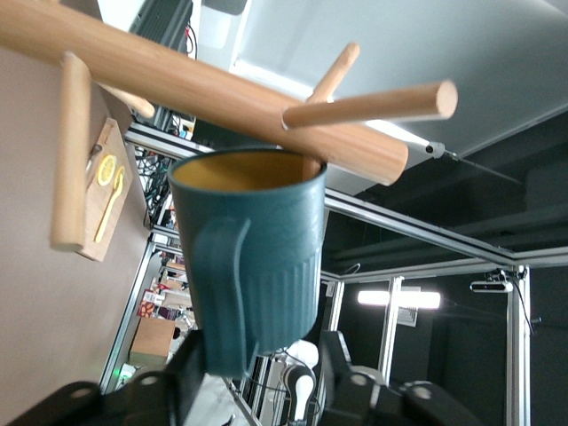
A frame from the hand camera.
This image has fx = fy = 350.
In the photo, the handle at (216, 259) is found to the left of the gripper.
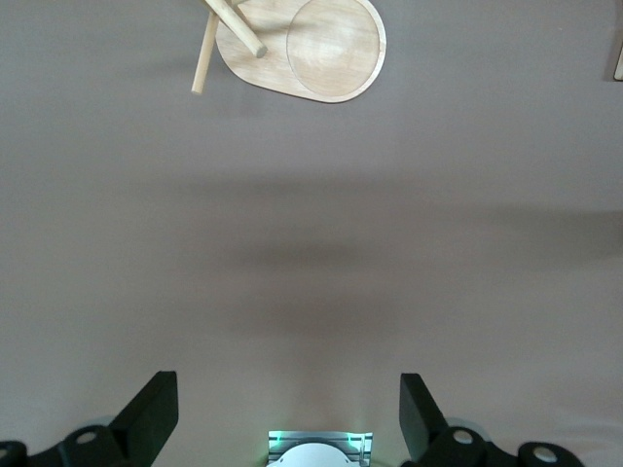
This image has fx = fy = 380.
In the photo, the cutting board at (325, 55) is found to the right of the gripper.
